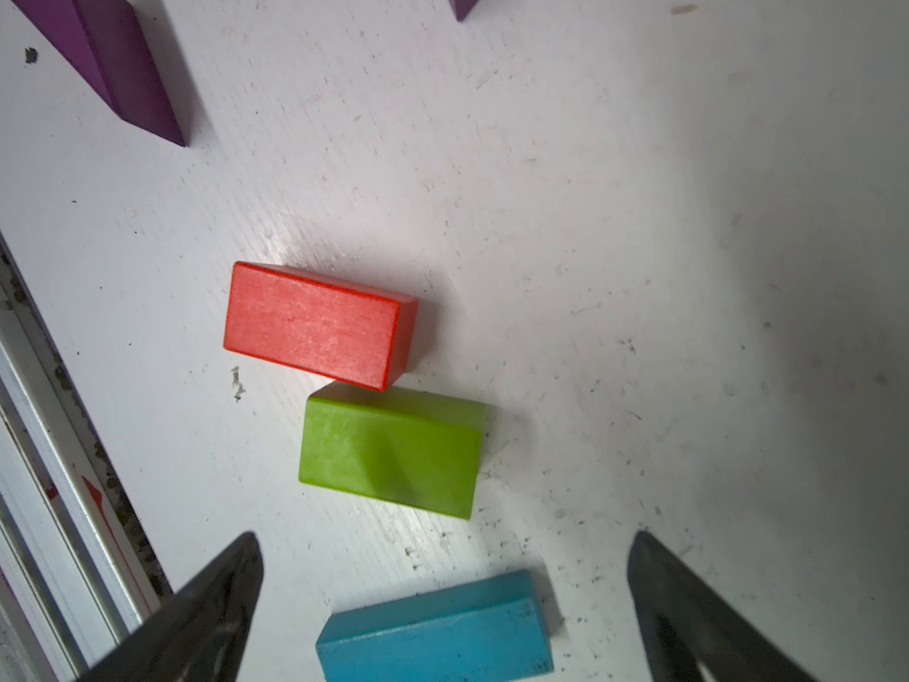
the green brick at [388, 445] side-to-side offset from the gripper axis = 2.0 cm left
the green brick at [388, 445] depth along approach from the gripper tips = 3.9 cm
